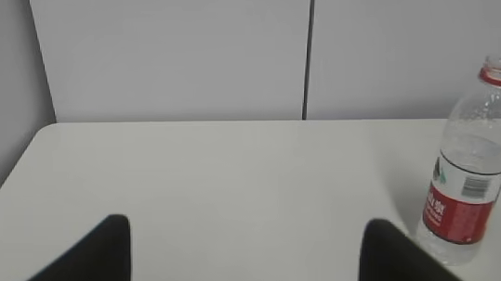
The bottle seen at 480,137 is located 358 millimeters from the end effector's fingertips.
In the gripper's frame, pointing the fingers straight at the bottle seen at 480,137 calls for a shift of 207 millimeters to the right and 88 millimeters down.
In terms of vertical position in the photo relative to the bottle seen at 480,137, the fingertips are further down.
